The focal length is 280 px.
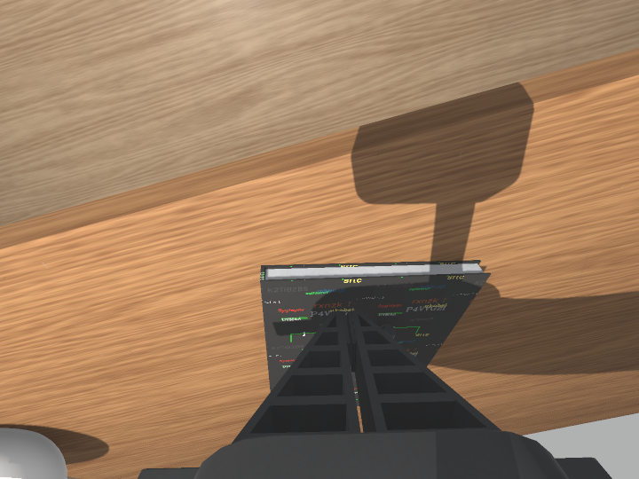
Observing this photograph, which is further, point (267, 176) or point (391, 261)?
point (391, 261)

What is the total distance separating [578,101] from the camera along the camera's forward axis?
0.108 meters

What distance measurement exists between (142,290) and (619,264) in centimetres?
29.6

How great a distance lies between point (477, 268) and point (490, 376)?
19.7 centimetres

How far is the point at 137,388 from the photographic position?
0.218m

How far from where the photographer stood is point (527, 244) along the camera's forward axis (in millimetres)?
159

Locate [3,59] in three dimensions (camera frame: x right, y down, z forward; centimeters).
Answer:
(-72.9, -41.5, 63.7)

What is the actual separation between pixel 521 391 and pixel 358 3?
80.9 cm

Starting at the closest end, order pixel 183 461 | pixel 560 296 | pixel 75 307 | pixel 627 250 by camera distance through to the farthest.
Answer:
pixel 75 307
pixel 627 250
pixel 560 296
pixel 183 461

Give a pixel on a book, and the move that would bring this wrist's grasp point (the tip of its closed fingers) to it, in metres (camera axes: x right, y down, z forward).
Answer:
[371, 290], offset (0.016, -0.014, 0.017)

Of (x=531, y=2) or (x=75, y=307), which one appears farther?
(x=531, y=2)

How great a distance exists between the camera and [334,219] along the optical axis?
0.434 ft

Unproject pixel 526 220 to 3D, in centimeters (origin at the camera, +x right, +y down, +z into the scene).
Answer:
(11.0, -1.0, 14.7)

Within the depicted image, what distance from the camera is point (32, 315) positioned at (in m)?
0.152

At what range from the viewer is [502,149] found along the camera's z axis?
11.8 centimetres

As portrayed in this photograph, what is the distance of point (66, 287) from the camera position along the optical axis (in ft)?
0.464

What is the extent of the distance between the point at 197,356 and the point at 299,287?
0.362 ft

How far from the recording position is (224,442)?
328mm
